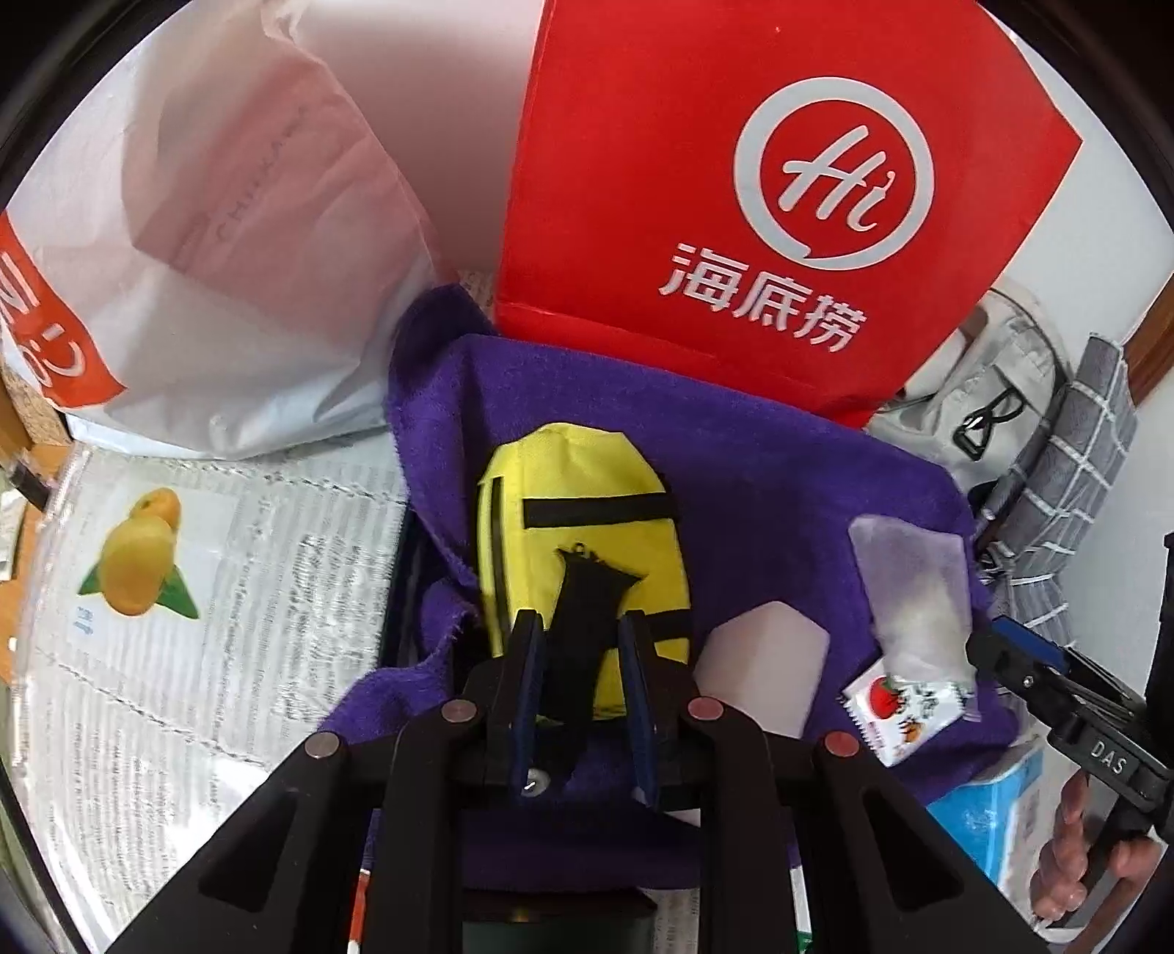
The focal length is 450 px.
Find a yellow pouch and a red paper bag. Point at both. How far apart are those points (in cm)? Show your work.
Yellow pouch: pixel (572, 488), depth ≈ 16.6 cm
Red paper bag: pixel (760, 197), depth ≈ 12.3 cm
Gap in the image plane ≈ 12.4 cm
Depth gap = 16.6 - 12.3 = 4.3 cm
Distance = √(gap in the image plane² + depth gap²) = √(12.4² + 4.3²) = 13.1 cm
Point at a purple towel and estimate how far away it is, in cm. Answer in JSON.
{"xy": [768, 481], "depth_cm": 22.5}
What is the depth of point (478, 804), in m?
0.065
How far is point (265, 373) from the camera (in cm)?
12.7
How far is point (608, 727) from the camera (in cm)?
15.4
